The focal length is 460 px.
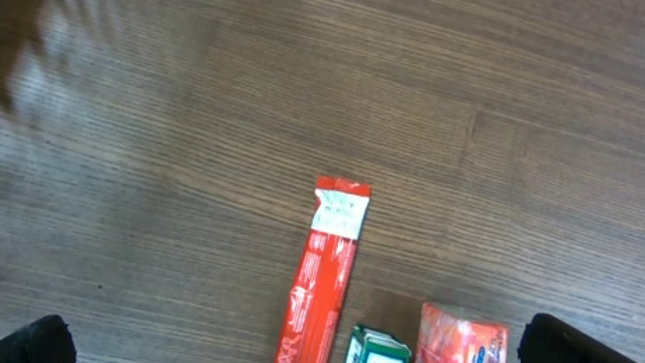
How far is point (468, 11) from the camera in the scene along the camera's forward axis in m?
0.29

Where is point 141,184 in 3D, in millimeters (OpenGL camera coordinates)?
(-99, -2, -244)

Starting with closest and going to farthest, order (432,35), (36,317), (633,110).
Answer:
(36,317)
(432,35)
(633,110)

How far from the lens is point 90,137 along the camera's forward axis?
241mm

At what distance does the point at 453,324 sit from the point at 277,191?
0.11m

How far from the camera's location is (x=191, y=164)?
24.9 centimetres

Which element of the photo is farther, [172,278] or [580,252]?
[580,252]

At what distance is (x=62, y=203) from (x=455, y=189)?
22.4 centimetres

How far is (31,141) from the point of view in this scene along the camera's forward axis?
0.771ft

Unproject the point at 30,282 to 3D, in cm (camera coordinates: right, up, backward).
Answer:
(-15.4, -5.3, -23.0)

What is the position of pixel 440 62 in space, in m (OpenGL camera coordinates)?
(0.072, 0.073, -0.282)

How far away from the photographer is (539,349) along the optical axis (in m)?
0.09

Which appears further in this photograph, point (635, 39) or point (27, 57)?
point (635, 39)

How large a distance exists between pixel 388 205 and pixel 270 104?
0.298 ft

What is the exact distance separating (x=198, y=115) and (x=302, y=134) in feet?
0.20

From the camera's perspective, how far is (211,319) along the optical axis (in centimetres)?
24.5

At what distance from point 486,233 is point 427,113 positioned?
0.08 metres

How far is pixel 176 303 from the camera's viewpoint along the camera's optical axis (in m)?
0.24

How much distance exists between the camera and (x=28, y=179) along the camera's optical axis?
23.3 cm

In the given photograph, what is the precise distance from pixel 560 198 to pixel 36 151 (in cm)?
30.8

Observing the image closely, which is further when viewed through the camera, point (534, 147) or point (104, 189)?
point (534, 147)

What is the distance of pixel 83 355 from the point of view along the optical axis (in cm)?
23.2

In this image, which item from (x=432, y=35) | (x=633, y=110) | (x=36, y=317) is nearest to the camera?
(x=36, y=317)
